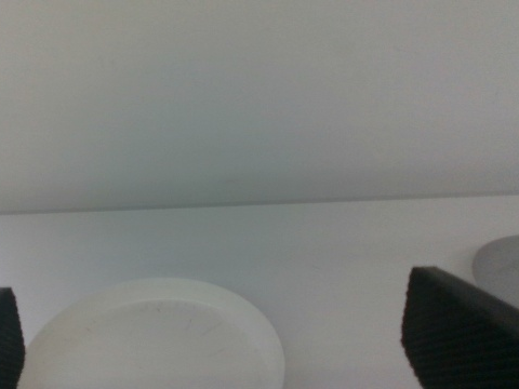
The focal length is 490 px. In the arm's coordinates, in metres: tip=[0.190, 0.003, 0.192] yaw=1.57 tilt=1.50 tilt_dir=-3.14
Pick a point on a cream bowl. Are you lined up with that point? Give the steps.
Cream bowl: at (159, 337)
Going straight down, the gripper lands: below the picture
Gap right in the picture ~ -0.032 m
Gap up in the picture ~ 0.201 m
Picture right, in the arm's axes = (cos(yaw), sin(yaw)) = (cos(1.57), sin(1.57)) = (0.001, 1.000)
Picture up, in the arm's axes = (-sin(yaw), cos(yaw)) = (-1.000, 0.001)
Move = gap right * picture right + gap up * picture up = -0.032 * (0.001, 1.000) + 0.201 * (-1.000, 0.001) = (-0.201, -0.032) m
Target = tip + move = (0.190, 0.003) + (-0.201, -0.032) = (-0.011, -0.029) m
Length of the move = sqrt((-0.201)**2 + (-0.032)**2) = 0.204 m
Lined up (within 0.02 m)? 0.204 >= 0.02, so no
